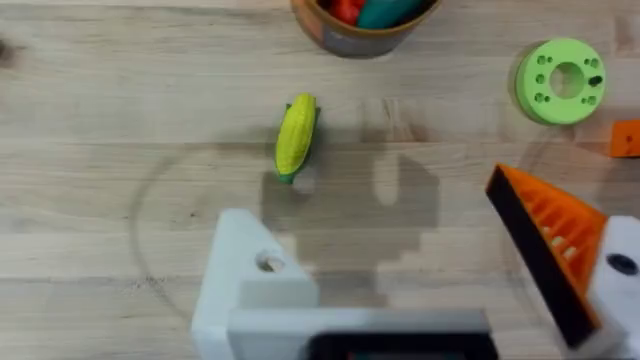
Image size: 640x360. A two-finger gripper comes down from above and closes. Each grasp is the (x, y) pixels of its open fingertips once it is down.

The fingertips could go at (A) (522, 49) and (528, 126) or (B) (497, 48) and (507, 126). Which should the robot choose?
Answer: A

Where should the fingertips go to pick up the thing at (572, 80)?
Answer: [[522, 50], [534, 128]]

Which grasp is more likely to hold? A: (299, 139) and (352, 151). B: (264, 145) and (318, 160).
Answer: B

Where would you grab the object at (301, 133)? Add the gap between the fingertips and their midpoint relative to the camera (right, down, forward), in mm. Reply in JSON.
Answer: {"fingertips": [[270, 132], [320, 146]], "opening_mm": 52, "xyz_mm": [-22, -45, 372]}

